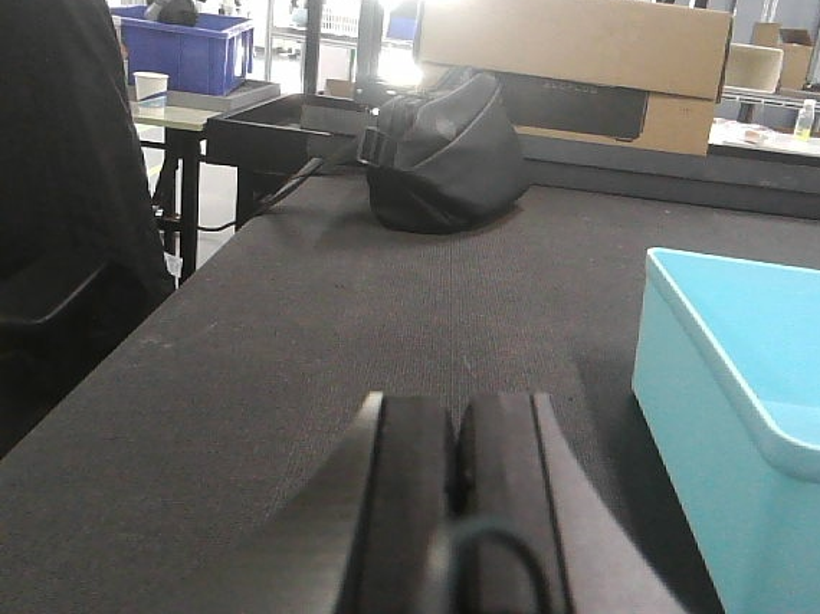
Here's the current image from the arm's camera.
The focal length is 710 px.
Give me the width of the black bag located at (x=442, y=157), please.
Answer: 177 millimetres.
Who's closer to the camera, the black bag located at (x=442, y=157) or the crate located at (x=187, y=46)?
Answer: The black bag.
From the camera, how far is the blue bin located at (x=779, y=373)?
Answer: 493 millimetres.
